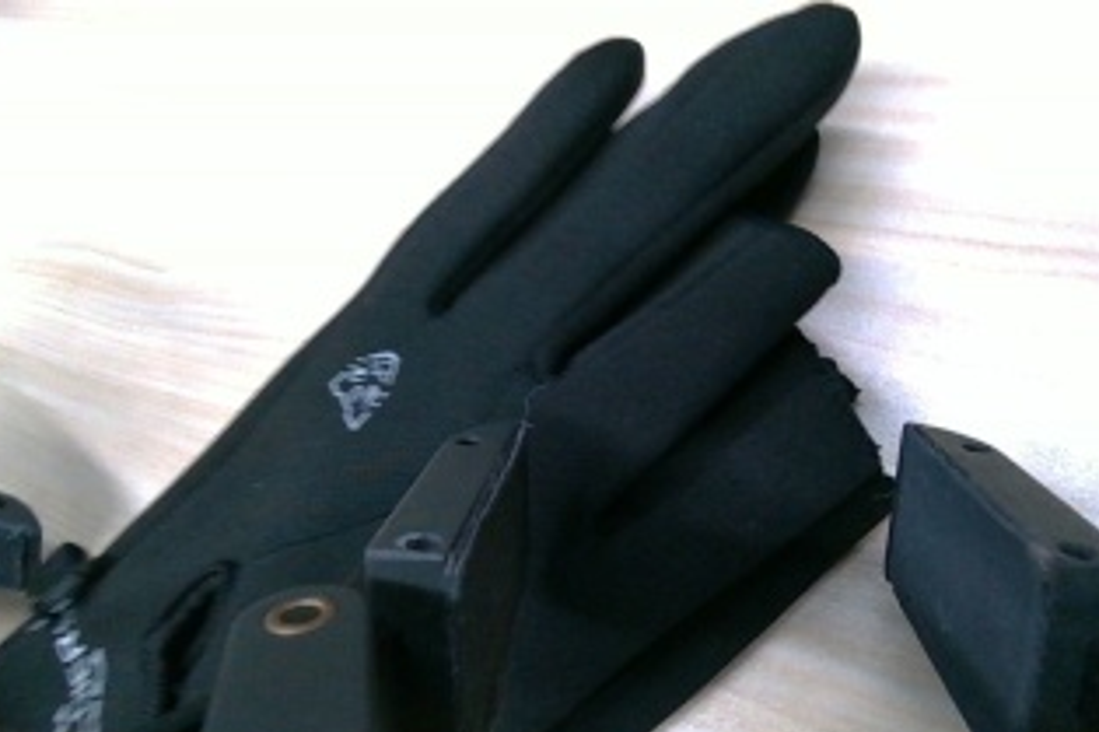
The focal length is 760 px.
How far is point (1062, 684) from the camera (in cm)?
6.9
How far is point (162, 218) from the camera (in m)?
0.224
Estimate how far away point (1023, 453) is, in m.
0.118
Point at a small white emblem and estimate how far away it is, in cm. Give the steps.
Position in the image: (362, 390)
Opposite edges: (341, 407), (393, 355)
Size in the image = √((393 − 341)² + (407 − 355)²) = 74 px
True size ≈ 1.4 cm
Distance = focal length × true size ÷ size in the image = 760 × 1.4 ÷ 74 = 14.4 cm
